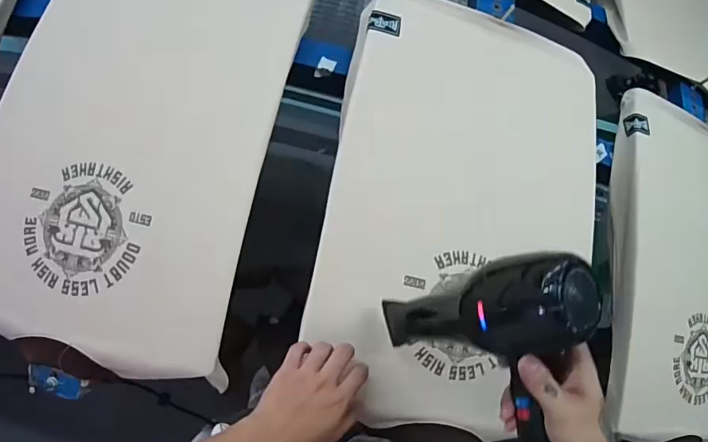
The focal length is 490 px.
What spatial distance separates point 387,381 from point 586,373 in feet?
0.966

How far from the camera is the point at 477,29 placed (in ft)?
2.437

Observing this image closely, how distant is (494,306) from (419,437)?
11.31 inches

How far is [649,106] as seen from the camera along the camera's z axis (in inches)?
30.98

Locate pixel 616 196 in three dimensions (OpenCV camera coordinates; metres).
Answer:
(0.477, -0.051, 0.799)

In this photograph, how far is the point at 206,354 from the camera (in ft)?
1.795

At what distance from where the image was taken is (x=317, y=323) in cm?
59.3

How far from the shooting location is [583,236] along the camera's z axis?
2.239ft

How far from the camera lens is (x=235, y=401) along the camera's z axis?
2.291 feet

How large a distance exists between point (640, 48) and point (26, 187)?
1.109m

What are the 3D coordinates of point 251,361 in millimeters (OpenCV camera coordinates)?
(-159, 215, 722)

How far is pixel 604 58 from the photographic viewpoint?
1726 mm

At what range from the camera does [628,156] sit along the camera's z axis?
78.1 cm

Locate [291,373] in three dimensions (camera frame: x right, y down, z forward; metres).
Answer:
(-0.068, 0.163, 0.504)

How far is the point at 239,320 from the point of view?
0.802m
